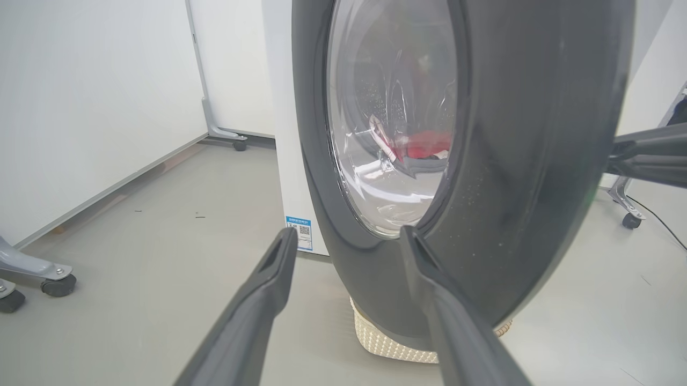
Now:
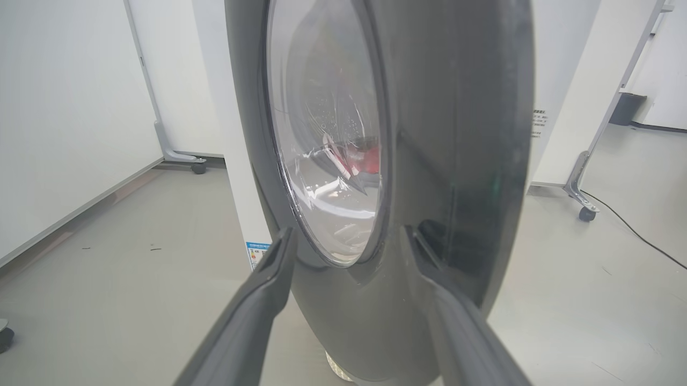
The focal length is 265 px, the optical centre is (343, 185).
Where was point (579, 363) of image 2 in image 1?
[607, 367]
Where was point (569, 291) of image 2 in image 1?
[604, 296]
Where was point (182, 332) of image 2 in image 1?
[223, 293]
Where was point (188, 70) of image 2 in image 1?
[236, 49]
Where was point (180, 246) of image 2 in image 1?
[222, 216]
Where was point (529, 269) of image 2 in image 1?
[564, 271]
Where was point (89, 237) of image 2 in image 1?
[142, 201]
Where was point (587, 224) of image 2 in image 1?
[630, 231]
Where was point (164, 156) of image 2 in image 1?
[209, 132]
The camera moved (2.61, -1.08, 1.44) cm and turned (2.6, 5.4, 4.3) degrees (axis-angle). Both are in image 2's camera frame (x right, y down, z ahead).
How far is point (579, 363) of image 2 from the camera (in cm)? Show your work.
Match in image 1: (607, 367)
Lens distortion: too large to triangulate
Estimated depth ≈ 45.2 cm
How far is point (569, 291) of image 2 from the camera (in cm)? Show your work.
Match in image 1: (604, 296)
Lens distortion: too large to triangulate
Estimated depth ≈ 58.9 cm
